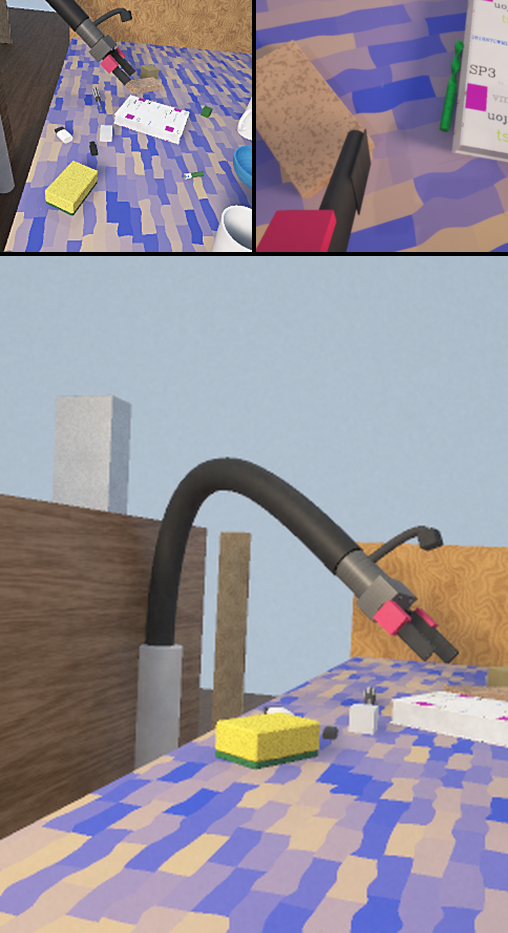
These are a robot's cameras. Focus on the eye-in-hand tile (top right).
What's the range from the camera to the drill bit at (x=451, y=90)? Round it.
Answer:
23 centimetres
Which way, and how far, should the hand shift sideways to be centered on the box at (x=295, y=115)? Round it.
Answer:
left: 10 centimetres
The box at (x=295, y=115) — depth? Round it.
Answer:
20 centimetres
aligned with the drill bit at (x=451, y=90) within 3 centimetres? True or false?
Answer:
true
